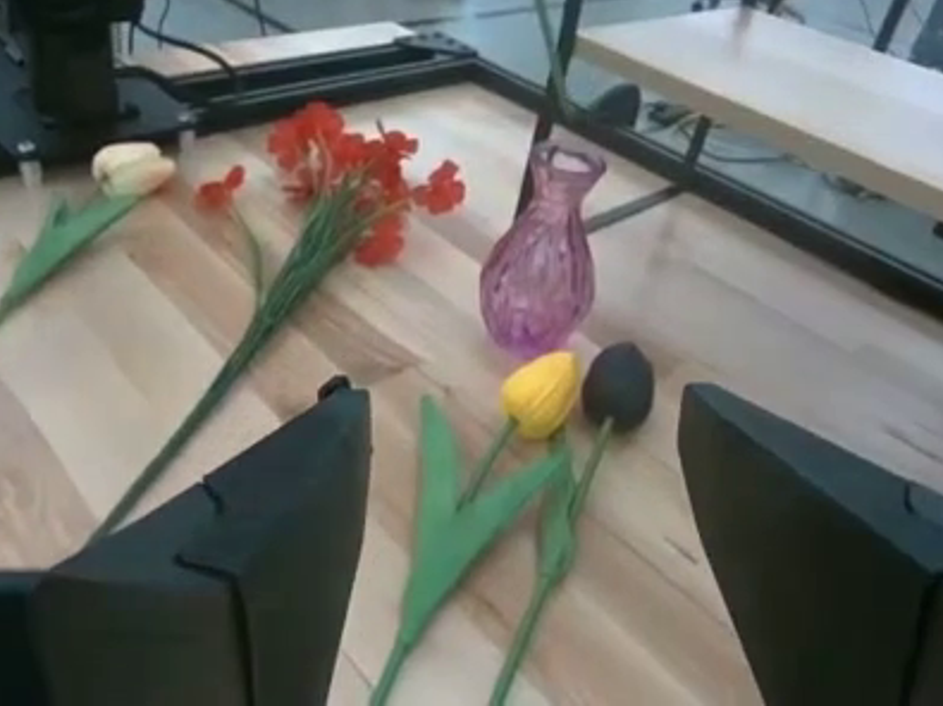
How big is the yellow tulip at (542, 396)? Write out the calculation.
Physical size ≈ 4.1 cm
Edge pixels: (509, 419), (578, 372)
Apparent size = √((578 - 509)² + (419 - 372)²) = 83 px
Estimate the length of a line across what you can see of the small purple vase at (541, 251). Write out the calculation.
Physical size ≈ 4.9 cm
Edge pixels: (495, 247), (590, 256)
Apparent size = √((590 - 495)² + (256 - 247)²) = 95 px
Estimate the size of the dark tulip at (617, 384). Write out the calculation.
Physical size ≈ 4.3 cm
Edge pixels: (617, 344), (617, 430)
Apparent size = 430 - 344 = 86 px
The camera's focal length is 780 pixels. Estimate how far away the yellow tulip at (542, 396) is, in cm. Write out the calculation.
Depth = focal length × physical size / apparent size = 780 × 4.1 / 83 = 38.5 cm
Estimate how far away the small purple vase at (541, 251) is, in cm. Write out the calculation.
Depth = focal length × physical size / apparent size = 780 × 4.9 / 95 = 40.2 cm
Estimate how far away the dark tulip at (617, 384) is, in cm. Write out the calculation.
Depth = focal length × physical size / apparent size = 780 × 4.3 / 86 = 39.0 cm
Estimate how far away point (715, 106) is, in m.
0.375
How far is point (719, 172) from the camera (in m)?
0.623
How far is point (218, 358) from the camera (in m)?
0.385
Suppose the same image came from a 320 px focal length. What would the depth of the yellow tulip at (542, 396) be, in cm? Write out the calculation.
Depth = focal length × physical size / apparent size = 320 × 4.1 / 83 = 15.8 cm
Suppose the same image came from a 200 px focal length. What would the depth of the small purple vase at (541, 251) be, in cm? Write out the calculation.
Depth = focal length × physical size / apparent size = 200 × 4.9 / 95 = 10.3 cm
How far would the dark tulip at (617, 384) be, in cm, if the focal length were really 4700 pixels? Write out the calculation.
Depth = focal length × physical size / apparent size = 4700 × 4.3 / 86 = 235.0 cm
